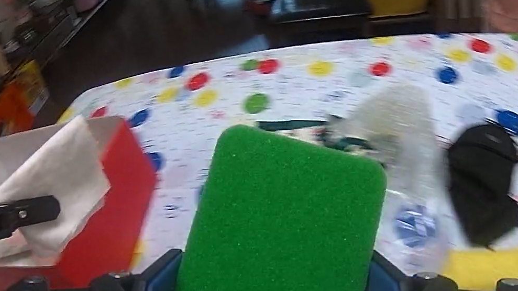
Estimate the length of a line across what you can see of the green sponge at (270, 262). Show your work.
Physical span ≈ 6.4 cm
Endpoints: (187, 241), (364, 286)
Span in the image = √((364 − 187)² + (286 − 241)²) = 183 px
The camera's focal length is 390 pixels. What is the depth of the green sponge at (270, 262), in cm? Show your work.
Depth = focal length × physical span / span in the image = 390 × 6.4 / 183 = 13.6 cm
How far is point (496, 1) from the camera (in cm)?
91.5
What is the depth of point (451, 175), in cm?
37.0
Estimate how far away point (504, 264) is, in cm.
29.7
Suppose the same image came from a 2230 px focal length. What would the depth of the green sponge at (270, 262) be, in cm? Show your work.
Depth = focal length × physical span / span in the image = 2230 × 6.4 / 183 = 78.0 cm
